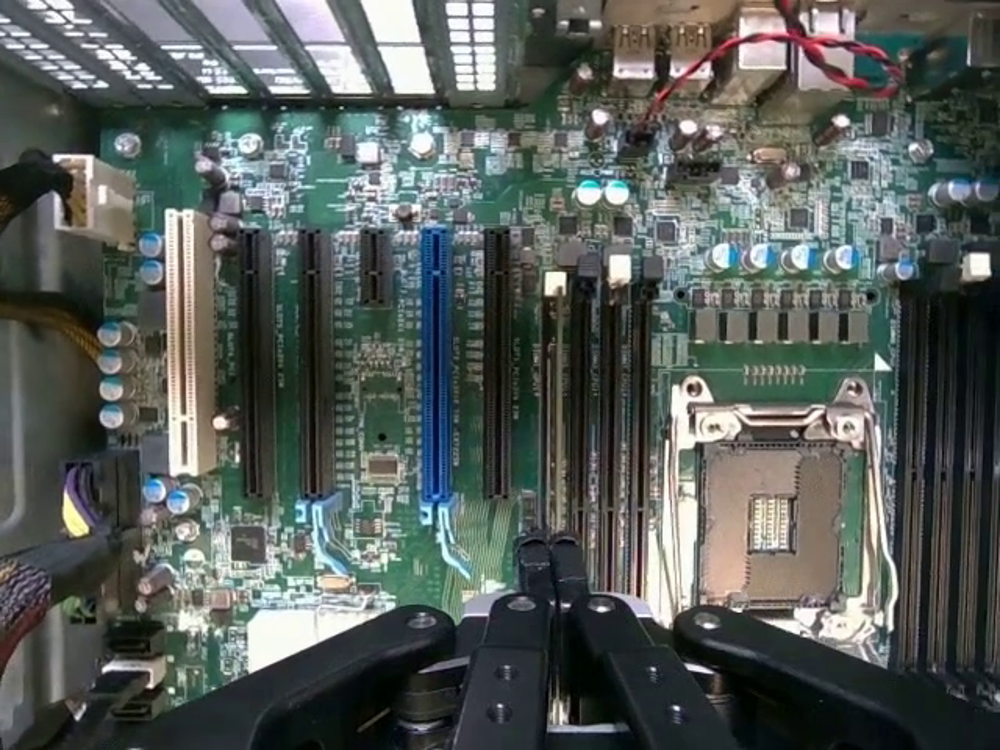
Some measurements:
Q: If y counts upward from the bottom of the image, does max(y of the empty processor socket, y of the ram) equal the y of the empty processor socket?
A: no
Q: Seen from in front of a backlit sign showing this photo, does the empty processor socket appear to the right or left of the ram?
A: right
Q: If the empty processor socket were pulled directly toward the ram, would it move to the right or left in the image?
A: left
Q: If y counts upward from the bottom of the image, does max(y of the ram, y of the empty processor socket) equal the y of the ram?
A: yes
